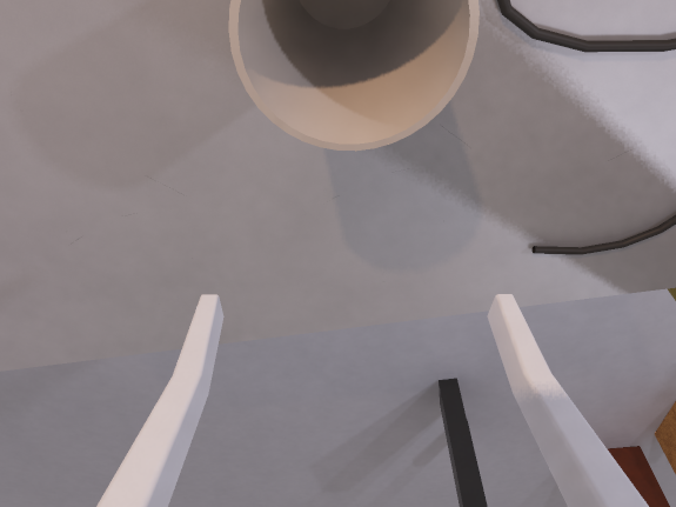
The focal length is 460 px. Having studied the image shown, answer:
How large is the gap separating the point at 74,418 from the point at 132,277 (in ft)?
8.56

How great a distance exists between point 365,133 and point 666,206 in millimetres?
269

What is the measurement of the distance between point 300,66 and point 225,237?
0.17 m

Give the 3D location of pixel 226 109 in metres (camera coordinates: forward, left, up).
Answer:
(0.271, 0.067, 0.086)

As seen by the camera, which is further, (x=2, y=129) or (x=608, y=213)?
(x=608, y=213)

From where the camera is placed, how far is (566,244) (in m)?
0.35

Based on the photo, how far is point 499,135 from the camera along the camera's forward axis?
0.29m

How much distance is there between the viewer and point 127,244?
0.34m

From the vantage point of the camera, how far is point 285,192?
31.4 centimetres

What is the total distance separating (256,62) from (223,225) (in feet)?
0.60

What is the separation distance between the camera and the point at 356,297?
0.39 meters

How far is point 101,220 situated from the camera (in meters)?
0.33

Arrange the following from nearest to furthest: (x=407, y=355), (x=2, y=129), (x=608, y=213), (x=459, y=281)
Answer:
(x=2, y=129) < (x=608, y=213) < (x=459, y=281) < (x=407, y=355)

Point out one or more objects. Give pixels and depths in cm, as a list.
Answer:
- cup (353, 45): 22.5 cm

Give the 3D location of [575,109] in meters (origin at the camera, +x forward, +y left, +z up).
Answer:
(0.276, -0.143, 0.087)

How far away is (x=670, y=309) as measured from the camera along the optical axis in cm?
191.4

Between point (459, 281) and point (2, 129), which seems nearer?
point (2, 129)

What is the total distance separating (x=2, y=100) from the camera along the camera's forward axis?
264mm
